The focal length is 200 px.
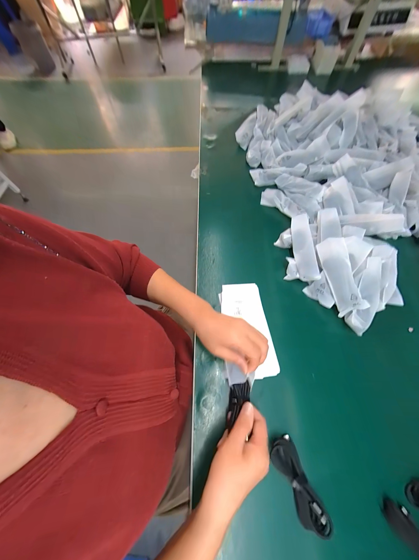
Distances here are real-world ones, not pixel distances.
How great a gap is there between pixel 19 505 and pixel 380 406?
517mm

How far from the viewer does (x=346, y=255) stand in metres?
0.376

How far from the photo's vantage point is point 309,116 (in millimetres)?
585

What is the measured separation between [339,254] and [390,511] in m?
0.398

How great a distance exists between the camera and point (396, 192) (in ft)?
1.567

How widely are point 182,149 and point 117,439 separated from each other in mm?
2248

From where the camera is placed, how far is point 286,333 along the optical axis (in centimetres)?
46.5

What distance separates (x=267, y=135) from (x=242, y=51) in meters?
0.889

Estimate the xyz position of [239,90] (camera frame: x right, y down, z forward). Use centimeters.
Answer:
(14.8, -93.7, 96.7)

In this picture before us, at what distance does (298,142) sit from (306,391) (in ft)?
2.263

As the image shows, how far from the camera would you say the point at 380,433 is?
13.82 inches

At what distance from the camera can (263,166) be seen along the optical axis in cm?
59.7

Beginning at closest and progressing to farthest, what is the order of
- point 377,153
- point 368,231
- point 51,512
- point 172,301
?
point 51,512, point 172,301, point 368,231, point 377,153

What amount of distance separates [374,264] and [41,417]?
0.540 metres

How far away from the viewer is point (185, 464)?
360 mm

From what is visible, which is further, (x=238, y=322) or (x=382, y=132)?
(x=382, y=132)

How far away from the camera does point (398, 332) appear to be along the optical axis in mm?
396

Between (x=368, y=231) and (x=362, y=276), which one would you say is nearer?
(x=362, y=276)

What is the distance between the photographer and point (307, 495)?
0.914ft

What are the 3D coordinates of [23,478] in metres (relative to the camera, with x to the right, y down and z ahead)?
(-0.123, 0.131, 0.129)

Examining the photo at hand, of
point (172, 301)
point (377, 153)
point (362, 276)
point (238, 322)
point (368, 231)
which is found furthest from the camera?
point (377, 153)

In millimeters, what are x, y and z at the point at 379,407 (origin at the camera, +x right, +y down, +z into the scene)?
(322, 241, 369)
